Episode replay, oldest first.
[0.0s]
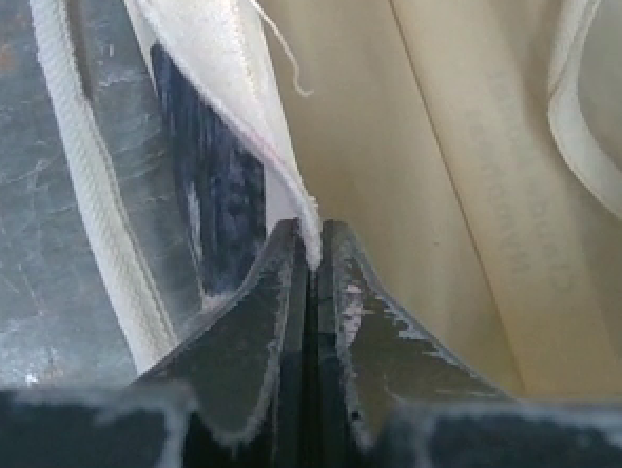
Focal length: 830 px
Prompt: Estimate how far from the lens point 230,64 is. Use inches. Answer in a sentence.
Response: The estimated depth of point 230,64 from the camera is 5.1 inches.

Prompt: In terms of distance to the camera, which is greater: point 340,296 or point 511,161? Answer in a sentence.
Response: Looking at point 340,296 and point 511,161, the one further back is point 511,161.

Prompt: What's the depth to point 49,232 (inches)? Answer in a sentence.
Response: The depth of point 49,232 is 15.0 inches.

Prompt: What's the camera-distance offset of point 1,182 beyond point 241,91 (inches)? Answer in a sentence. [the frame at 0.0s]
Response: Behind point 241,91, at a greater camera distance, sits point 1,182, by 9.8 inches.

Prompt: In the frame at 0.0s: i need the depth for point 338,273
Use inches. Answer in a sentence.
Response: Point 338,273 is at a depth of 4.6 inches.

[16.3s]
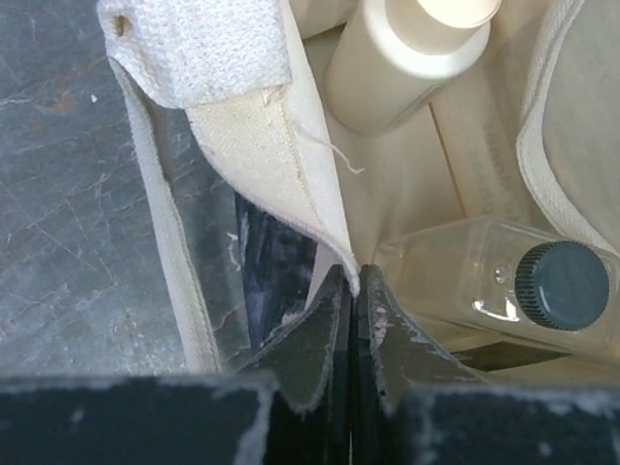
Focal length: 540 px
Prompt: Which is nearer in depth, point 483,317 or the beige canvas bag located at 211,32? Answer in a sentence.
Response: Of point 483,317 and the beige canvas bag located at 211,32, the lower depth value goes to the beige canvas bag located at 211,32.

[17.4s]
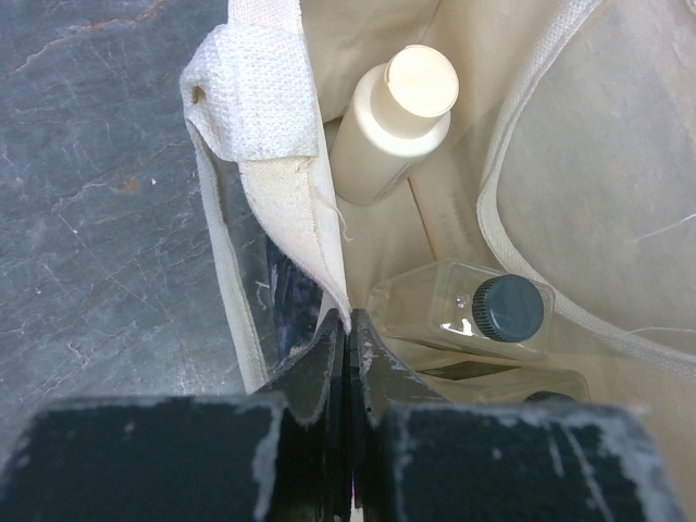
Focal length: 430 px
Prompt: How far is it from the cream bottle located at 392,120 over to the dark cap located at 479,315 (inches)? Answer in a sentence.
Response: The distance from the cream bottle located at 392,120 to the dark cap located at 479,315 is 5.2 inches.

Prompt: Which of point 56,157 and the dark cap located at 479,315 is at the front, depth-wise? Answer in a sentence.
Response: Looking at point 56,157 and the dark cap located at 479,315, the camera sits closer to the dark cap located at 479,315.

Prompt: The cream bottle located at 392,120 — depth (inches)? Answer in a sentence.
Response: The depth at the cream bottle located at 392,120 is 10.5 inches.

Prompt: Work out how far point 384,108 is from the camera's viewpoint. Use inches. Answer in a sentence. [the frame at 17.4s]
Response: The depth at point 384,108 is 10.5 inches.

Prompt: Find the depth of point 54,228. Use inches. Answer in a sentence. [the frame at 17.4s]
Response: From where the picture was taken, point 54,228 is about 13.3 inches away.

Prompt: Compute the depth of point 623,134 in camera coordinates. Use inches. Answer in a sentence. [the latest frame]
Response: In camera coordinates, point 623,134 has a depth of 8.3 inches.

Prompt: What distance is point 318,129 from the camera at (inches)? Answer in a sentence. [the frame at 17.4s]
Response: The estimated depth of point 318,129 from the camera is 5.6 inches.

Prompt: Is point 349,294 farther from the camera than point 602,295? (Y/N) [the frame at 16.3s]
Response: N

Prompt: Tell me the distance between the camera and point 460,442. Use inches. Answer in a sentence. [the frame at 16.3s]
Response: In camera coordinates, point 460,442 has a depth of 1.2 inches.

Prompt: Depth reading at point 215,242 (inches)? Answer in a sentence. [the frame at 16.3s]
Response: The depth of point 215,242 is 14.2 inches.

